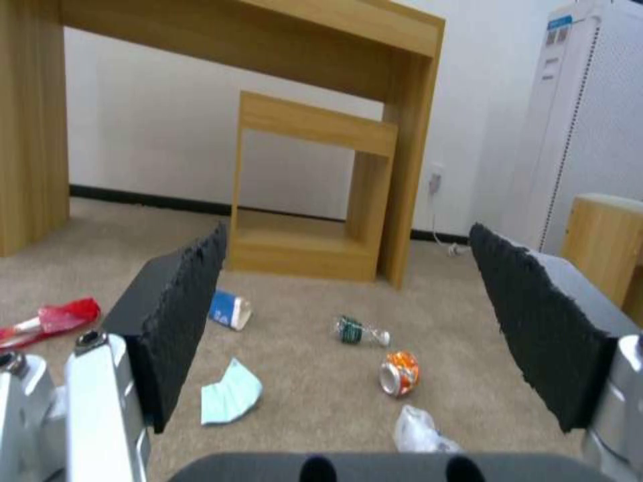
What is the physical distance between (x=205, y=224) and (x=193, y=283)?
5.117 feet

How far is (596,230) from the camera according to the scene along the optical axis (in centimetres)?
123.5

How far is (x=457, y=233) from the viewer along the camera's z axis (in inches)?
83.35

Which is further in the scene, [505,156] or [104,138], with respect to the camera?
[505,156]

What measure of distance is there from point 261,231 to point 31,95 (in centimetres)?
81.3

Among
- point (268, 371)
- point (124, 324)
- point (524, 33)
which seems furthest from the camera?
point (524, 33)

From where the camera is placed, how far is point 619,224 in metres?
1.177

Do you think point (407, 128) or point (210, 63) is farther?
point (210, 63)

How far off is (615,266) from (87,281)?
1791mm

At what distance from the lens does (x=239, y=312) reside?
2.871 feet

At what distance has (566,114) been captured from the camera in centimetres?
147.3

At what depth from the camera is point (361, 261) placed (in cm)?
130.1

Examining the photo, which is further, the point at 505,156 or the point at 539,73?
the point at 505,156

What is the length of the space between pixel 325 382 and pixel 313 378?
30mm

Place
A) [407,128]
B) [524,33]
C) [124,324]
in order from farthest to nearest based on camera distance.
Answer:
[524,33] > [407,128] > [124,324]

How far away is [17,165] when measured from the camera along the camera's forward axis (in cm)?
99.1

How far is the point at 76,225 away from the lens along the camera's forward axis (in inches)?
49.98

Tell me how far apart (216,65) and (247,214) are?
619 mm

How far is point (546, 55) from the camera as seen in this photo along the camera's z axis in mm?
1599

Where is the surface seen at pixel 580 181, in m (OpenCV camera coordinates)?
(1.221, -0.206, 1.528)

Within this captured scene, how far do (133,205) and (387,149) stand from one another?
4.121 ft

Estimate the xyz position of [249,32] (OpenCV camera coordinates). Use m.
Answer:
(-0.295, -0.617, 1.277)

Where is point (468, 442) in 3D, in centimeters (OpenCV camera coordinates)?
(31.5, 33.3, 69.9)
